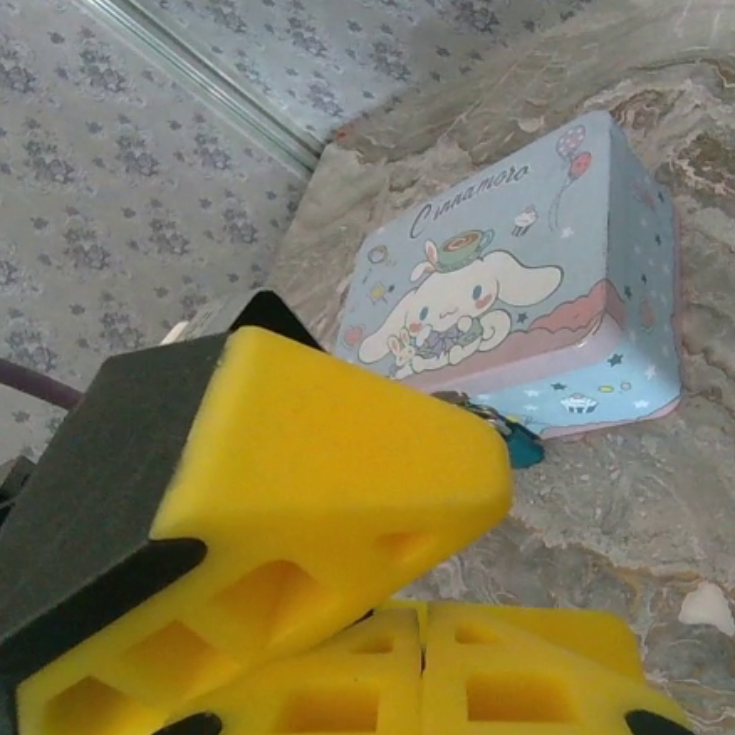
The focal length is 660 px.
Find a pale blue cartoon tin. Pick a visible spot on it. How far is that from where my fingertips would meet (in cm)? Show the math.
Where the fingertips would meet: at (423, 640), depth: about 9.4 cm
Pale blue cartoon tin: at (519, 291), depth: about 28.4 cm
Forward = object depth - fingertip depth = 28.4 - 9.4 = 19.0 cm
Right of the fingertips: about 4.4 cm
Down from the fingertips: about -7.9 cm
Total distance = sqrt(forward^2 + right^2 + down^2) = sqrt(19.0^2 + 4.4^2 + (-7.9)^2) = 21.0 cm
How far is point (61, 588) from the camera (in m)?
0.061
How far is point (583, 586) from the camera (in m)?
0.287
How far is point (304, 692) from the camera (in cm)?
7.1
